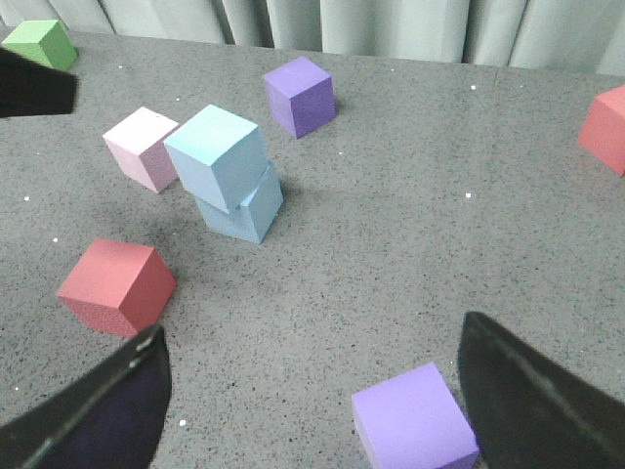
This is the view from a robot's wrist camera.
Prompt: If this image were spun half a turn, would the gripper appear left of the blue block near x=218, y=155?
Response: yes

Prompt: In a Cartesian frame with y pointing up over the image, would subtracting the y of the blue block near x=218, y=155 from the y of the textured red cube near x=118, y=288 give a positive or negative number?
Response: negative

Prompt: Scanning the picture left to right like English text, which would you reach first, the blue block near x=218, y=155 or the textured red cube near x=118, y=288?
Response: the textured red cube

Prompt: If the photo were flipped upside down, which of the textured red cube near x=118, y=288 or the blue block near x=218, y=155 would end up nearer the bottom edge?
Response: the blue block

